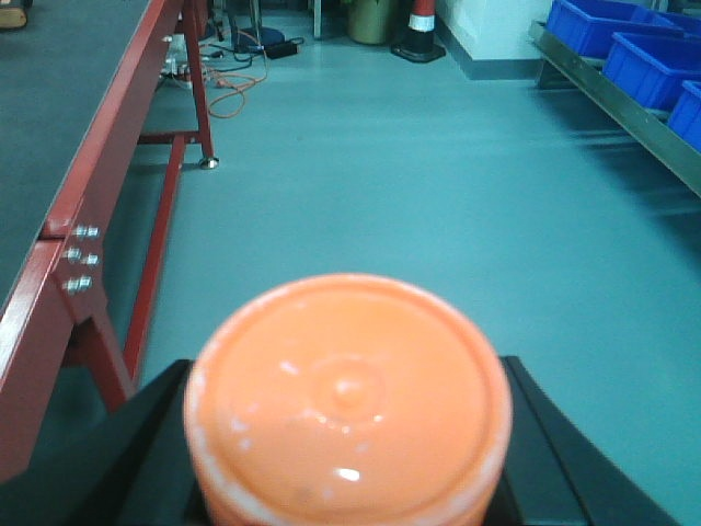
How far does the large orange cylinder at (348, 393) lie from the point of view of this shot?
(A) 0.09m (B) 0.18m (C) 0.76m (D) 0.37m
(A)
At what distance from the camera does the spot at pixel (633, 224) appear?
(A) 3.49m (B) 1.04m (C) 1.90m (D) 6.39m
(C)
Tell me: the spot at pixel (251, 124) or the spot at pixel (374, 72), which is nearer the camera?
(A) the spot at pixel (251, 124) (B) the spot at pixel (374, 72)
(A)
